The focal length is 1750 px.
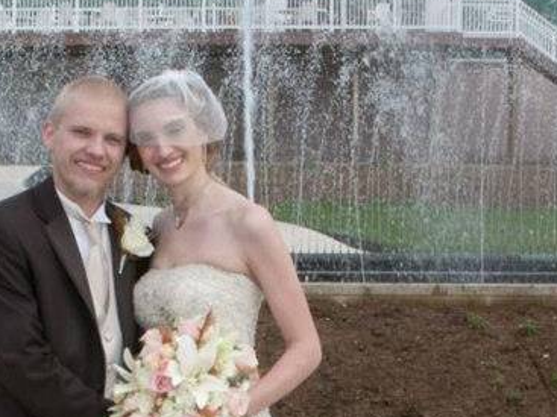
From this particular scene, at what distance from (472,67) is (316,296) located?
23121 mm

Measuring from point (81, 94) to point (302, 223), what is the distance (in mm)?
17067

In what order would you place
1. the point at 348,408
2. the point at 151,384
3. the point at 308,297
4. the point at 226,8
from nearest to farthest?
the point at 151,384 < the point at 348,408 < the point at 308,297 < the point at 226,8

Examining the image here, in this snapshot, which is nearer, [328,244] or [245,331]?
[245,331]

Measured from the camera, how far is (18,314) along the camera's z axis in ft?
14.3

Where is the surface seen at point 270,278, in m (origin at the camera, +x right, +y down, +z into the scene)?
(-0.02, 0.18, 4.65)

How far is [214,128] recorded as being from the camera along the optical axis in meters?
4.68

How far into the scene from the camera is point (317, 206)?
24.1 m

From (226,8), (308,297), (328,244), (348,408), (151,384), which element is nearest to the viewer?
(151,384)

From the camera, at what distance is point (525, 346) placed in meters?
9.90

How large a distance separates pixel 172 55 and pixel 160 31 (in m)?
0.50

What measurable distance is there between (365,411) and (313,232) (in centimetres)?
942

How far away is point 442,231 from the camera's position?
1995cm

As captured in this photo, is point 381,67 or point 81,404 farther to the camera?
point 381,67

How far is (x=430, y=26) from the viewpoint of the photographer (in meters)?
32.7

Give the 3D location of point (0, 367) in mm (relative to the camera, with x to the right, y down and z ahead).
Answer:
(-690, 396, 4362)

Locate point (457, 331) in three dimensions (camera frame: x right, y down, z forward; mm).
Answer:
(1041, 714, 10223)

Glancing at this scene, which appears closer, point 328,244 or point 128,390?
point 128,390

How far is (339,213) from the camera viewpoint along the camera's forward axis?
23.2 metres

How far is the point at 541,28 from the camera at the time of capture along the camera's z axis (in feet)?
108

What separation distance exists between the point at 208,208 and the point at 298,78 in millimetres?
29588

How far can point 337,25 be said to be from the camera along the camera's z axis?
108 feet

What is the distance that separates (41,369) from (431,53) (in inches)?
1155
